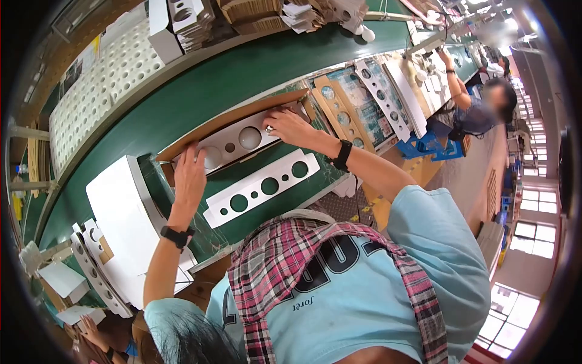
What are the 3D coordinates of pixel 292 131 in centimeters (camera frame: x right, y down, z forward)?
(1.1, -9.5, 40.7)

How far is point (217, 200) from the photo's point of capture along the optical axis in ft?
1.850

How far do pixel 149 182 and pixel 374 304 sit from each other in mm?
663

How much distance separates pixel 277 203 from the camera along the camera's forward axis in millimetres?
607

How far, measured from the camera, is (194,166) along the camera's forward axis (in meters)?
0.340

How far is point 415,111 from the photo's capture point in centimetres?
73.6

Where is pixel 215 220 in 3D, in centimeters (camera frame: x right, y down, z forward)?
(-23.2, 14.7, 55.9)

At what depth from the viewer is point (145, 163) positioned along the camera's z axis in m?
0.496

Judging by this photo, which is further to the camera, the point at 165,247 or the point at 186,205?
the point at 186,205

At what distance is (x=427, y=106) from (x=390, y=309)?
1.090 m

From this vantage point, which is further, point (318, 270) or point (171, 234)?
point (171, 234)

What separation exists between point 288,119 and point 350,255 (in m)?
0.312

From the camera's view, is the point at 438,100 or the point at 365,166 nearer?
the point at 365,166

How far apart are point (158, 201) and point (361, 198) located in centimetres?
146.3

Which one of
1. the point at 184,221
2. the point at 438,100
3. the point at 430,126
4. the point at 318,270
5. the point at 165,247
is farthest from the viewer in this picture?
the point at 430,126

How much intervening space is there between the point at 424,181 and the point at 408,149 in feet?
2.267

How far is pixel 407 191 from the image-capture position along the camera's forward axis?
27.1 cm

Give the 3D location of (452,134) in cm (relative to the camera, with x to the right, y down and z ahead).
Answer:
(165.1, -39.7, 129.8)

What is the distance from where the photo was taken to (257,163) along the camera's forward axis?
58.7 cm

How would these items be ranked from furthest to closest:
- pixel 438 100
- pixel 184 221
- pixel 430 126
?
pixel 430 126
pixel 438 100
pixel 184 221

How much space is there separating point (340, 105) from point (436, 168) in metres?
2.037

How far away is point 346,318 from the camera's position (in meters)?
0.134

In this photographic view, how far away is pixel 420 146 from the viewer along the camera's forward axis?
57.98 inches
